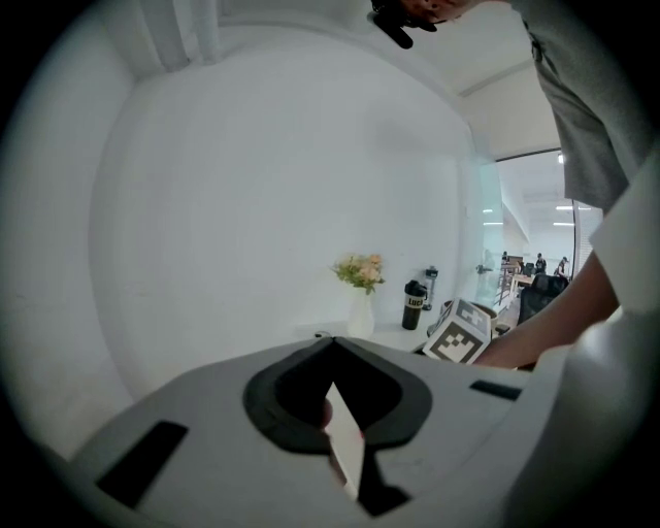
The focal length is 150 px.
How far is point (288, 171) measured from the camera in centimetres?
52.9

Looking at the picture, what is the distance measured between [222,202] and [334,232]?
436 mm

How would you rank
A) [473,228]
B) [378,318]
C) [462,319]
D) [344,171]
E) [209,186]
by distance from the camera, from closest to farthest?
[462,319] → [209,186] → [344,171] → [378,318] → [473,228]

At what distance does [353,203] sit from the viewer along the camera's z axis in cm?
63.0

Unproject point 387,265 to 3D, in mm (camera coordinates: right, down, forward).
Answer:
(274, 16, 723)

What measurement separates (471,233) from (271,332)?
1536mm

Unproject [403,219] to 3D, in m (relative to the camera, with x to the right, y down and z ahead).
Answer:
(0.371, -0.218, 0.728)

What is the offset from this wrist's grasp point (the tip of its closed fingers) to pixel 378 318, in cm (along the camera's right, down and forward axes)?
(23.0, 22.0, 60.6)

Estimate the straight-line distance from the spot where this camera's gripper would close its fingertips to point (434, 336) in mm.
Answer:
146

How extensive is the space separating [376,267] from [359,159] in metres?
0.489

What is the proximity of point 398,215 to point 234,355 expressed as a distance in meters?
0.975

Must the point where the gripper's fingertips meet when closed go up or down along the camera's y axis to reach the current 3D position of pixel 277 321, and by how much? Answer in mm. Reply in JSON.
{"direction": "down", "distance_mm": 180}

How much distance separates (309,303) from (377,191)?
0.581m

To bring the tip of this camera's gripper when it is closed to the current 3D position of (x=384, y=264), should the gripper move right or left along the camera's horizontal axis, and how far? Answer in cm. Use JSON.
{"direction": "right", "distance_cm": 24.8}

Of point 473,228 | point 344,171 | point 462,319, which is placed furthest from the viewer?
point 473,228

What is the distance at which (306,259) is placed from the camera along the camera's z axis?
592mm

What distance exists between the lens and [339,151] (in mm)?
582

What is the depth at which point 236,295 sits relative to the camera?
0.517 metres

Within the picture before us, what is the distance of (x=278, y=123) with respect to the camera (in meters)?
0.485

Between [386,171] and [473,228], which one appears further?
[473,228]

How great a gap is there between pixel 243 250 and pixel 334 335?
45.9 cm

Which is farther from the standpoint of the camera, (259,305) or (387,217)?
(387,217)

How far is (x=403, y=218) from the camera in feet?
2.386

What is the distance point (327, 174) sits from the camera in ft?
1.900

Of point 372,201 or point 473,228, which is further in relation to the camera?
point 473,228

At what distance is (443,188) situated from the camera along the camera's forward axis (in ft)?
2.697

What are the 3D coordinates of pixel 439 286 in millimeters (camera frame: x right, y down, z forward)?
(722, 158, 896)
